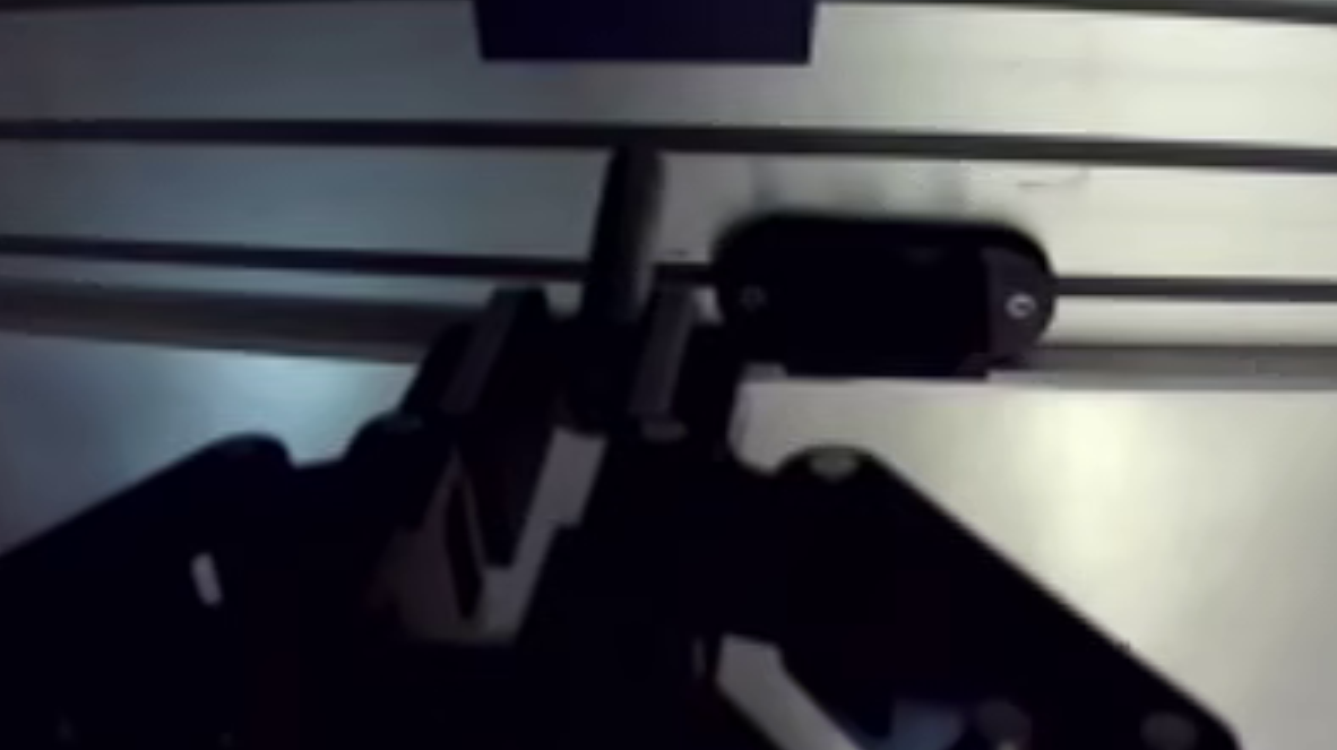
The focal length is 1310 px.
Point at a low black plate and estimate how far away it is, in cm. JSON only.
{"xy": [883, 293], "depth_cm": 39.2}
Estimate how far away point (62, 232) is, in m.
0.41
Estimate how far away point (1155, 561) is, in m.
0.46
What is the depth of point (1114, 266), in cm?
39.8
